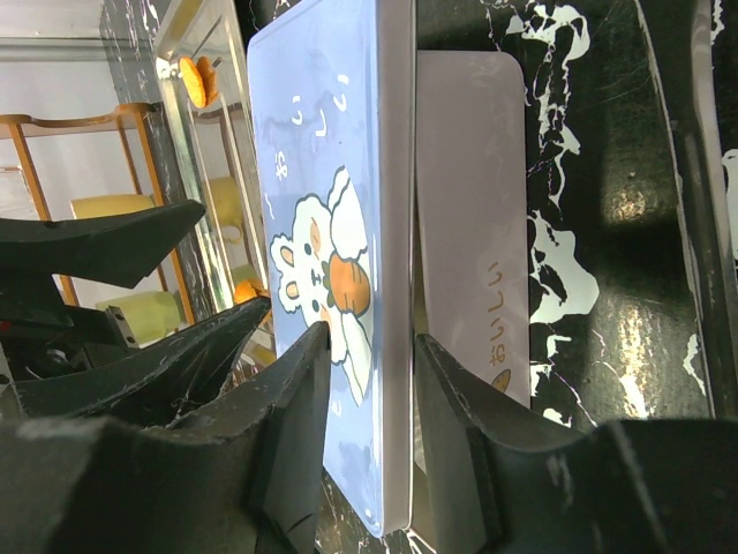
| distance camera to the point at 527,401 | 0.187 meters |
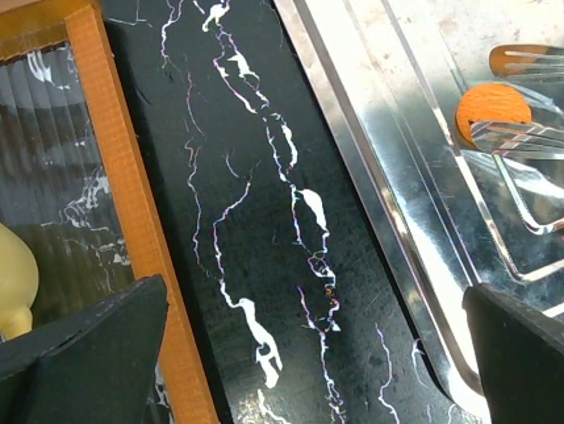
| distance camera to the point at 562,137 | 0.277 meters |
